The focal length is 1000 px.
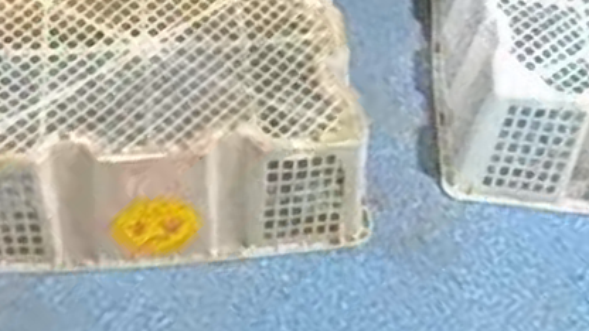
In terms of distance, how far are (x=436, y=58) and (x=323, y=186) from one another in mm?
300

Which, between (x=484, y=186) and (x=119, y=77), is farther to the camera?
(x=484, y=186)

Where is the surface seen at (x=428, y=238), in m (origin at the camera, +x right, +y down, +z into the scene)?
(0.146, 0.079, 1.112)

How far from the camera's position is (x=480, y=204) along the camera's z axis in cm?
113.5

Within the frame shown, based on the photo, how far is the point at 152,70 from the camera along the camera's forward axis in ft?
3.366

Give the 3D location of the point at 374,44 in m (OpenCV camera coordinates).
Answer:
(0.102, -0.155, 1.279)

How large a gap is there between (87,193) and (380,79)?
0.433 metres

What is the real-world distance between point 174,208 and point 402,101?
0.362m

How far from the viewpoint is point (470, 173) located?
1.138 meters

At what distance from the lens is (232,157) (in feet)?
3.190

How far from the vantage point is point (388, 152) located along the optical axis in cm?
117.7

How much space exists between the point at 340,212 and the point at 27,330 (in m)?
0.338

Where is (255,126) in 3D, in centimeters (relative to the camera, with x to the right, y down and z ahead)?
(-3.8, -3.8, 98.7)

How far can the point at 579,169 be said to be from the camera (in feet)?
3.666

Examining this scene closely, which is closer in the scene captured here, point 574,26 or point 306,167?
point 306,167

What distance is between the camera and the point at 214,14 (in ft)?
3.527

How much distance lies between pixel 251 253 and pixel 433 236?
0.202m

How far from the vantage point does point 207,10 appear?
1078mm

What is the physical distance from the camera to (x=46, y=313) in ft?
3.321

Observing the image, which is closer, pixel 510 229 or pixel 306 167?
pixel 306 167

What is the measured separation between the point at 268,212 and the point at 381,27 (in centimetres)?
37.0
